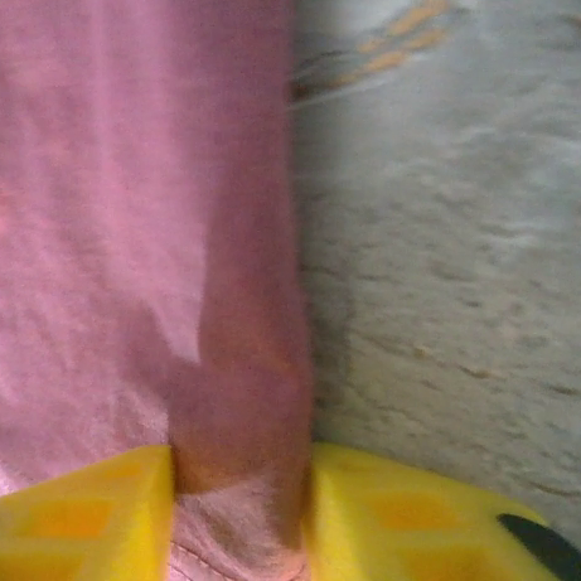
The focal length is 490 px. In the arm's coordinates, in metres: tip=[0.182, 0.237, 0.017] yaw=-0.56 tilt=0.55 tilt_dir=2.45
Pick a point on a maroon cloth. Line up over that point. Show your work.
Maroon cloth: at (63, 290)
Where the gripper would land: (237, 465)
Offset right in the picture ≈ -0.039 m
Offset up in the picture ≈ 0.029 m
Picture right, in the arm's axes = (cos(yaw), sin(yaw)) = (cos(-0.56), sin(-0.56)) = (0.847, -0.531)
Picture up, in the arm's axes = (-sin(yaw), cos(yaw)) = (0.531, 0.847)
Move = offset right · picture right + offset up · picture up = -0.039 · (0.847, -0.531) + 0.029 · (0.531, 0.847) = (-0.018, 0.045) m
Target = tip + move = (0.182, 0.237) + (-0.018, 0.045) = (0.164, 0.282) m
Length of the move = √((-0.018)² + 0.045²) = 0.048 m
Lined up already (within 0.02 m)? 0.048 ≥ 0.02, so no
